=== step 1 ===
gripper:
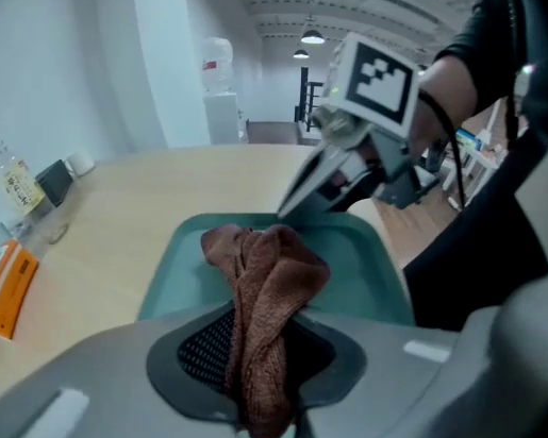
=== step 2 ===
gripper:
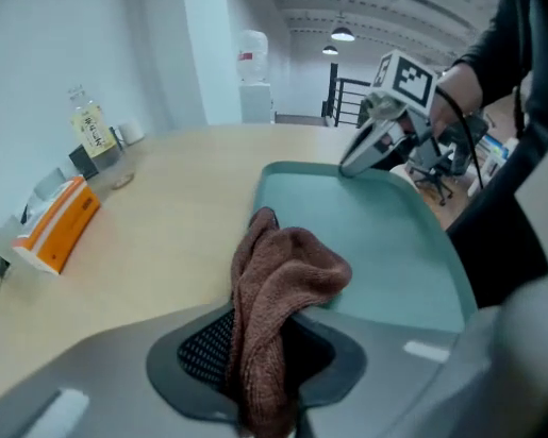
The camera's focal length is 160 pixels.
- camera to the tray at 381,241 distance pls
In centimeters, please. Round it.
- It's roughly 17 cm from the lens.
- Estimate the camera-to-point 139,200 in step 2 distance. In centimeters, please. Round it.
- Around 22 cm.
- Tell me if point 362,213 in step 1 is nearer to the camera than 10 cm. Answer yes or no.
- no
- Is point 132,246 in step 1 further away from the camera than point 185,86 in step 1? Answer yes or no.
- no
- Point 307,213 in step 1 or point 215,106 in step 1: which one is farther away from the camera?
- That would be point 215,106 in step 1.
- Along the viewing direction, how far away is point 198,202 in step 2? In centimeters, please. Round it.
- Roughly 21 cm from the viewpoint.
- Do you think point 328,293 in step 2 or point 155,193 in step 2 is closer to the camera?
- That would be point 328,293 in step 2.
